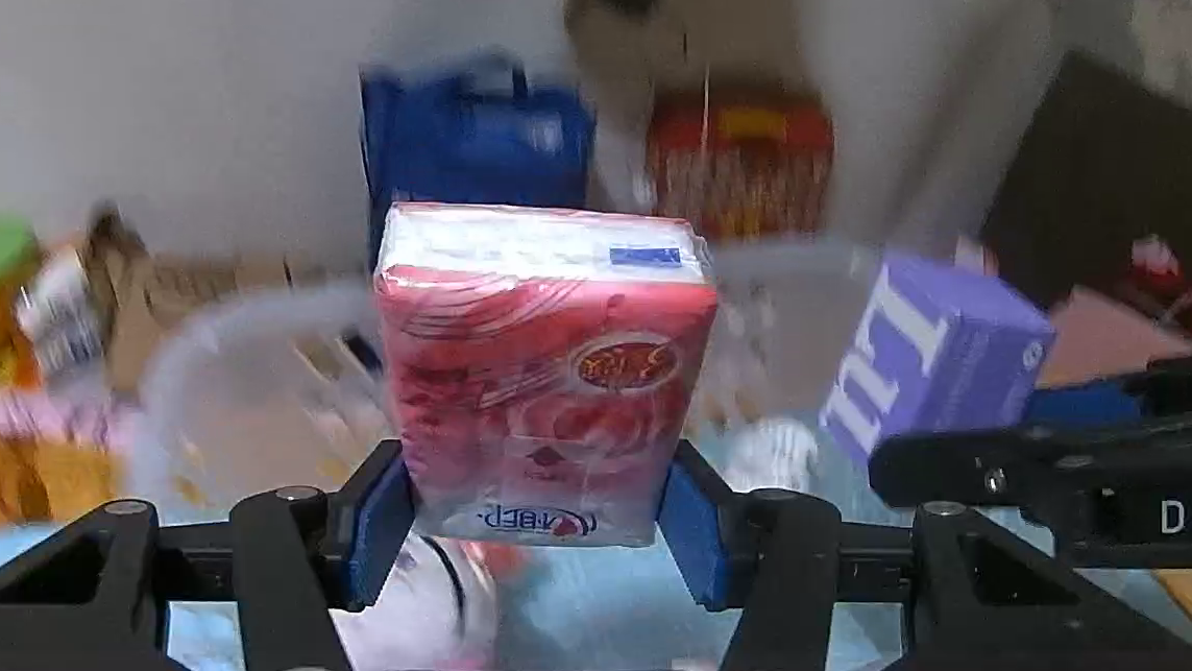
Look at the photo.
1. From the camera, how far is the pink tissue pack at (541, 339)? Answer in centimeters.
It's 11.8 cm away.
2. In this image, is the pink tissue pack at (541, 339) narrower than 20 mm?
No
